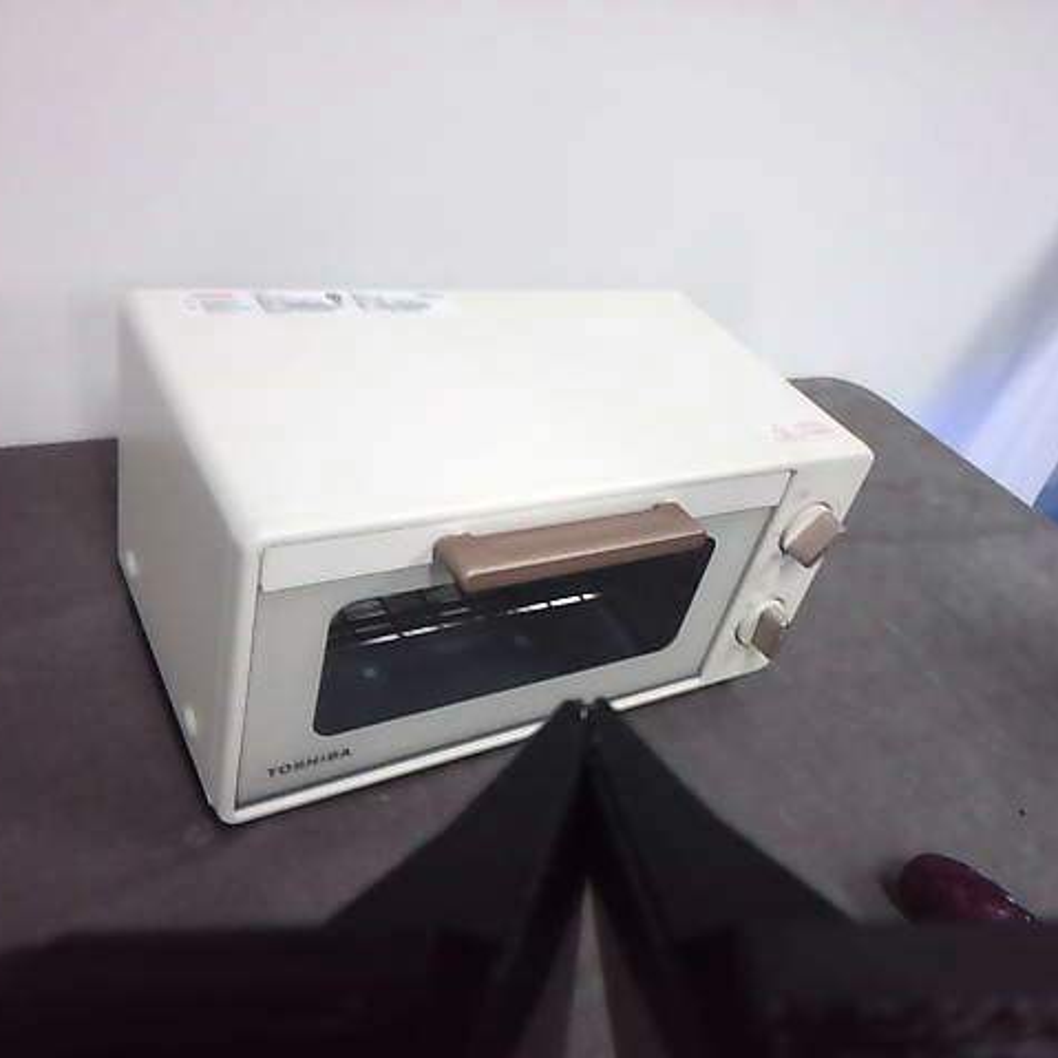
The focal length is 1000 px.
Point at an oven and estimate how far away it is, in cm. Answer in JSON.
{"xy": [478, 531], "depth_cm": 43.9}
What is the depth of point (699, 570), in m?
0.565
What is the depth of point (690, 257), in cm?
95.0
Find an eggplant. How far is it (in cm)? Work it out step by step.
Position in the image: (964, 889)
Opposite edges: (886, 887), (1003, 887)
Size in the image = 1003 - 886 = 117 px
Physical size ≈ 6.5 cm
Depth = focal length × physical size / size in the image = 1000 × 6.5 / 117 = 55.6 cm
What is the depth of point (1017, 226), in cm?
121.1
